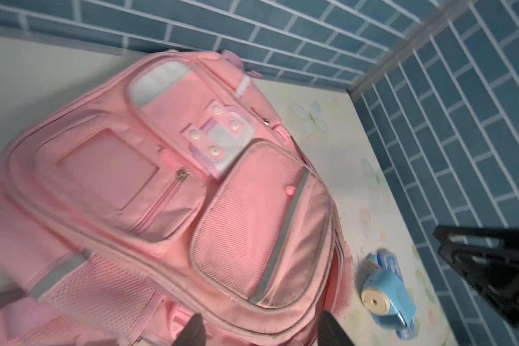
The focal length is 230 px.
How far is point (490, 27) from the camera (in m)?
0.507
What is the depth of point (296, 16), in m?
0.449
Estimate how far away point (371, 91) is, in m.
0.719
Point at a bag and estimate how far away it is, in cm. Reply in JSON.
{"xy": [162, 207], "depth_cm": 26.9}
